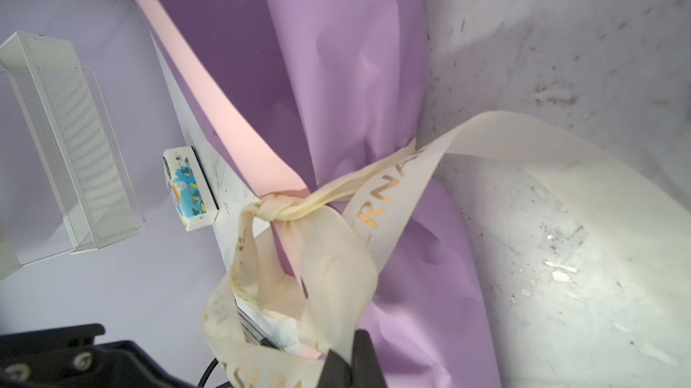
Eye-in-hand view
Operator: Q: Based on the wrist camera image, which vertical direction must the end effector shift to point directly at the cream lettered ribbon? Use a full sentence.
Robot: To point right at the cream lettered ribbon, the image-frame shift for the gripper is up.
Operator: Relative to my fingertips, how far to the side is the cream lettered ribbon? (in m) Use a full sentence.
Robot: The off-center distance of the cream lettered ribbon from the gripper centerline is 0.106 metres right.
